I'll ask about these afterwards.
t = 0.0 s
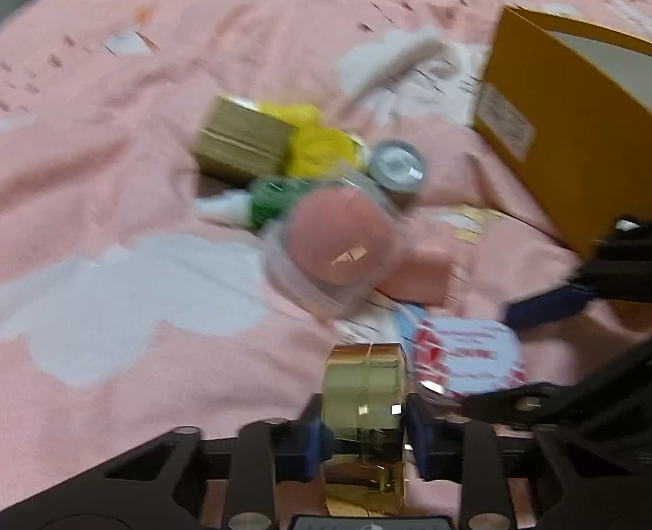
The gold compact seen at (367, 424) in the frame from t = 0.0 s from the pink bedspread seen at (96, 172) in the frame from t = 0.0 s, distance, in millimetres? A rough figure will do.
275 millimetres
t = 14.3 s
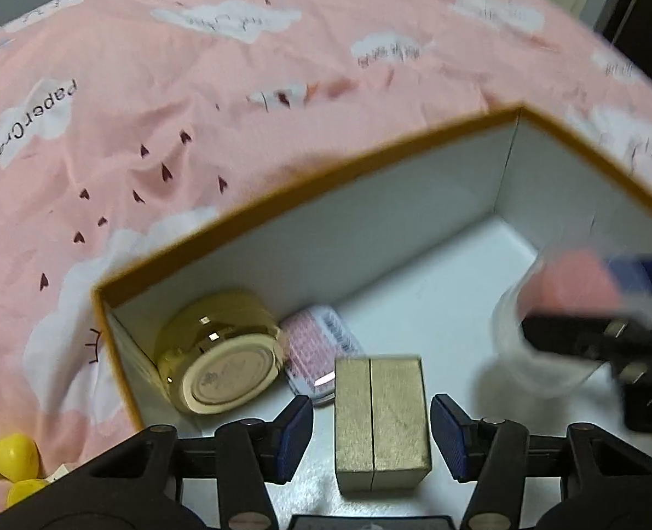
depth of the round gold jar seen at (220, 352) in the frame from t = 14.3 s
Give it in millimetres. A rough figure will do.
203 millimetres
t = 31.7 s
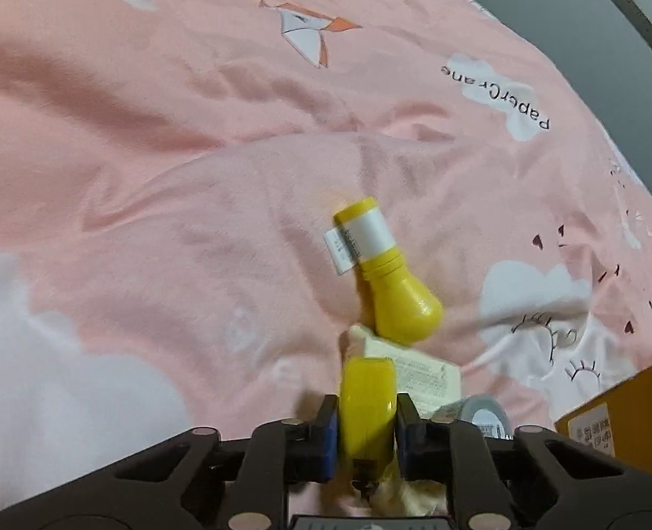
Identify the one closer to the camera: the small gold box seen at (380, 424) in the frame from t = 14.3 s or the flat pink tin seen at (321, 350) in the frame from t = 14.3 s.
The small gold box
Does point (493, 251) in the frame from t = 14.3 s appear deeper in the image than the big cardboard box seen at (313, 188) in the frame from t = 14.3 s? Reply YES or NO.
YES
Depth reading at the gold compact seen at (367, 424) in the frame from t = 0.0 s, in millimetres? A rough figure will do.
119 millimetres
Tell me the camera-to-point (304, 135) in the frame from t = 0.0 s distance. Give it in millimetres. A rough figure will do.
300 millimetres
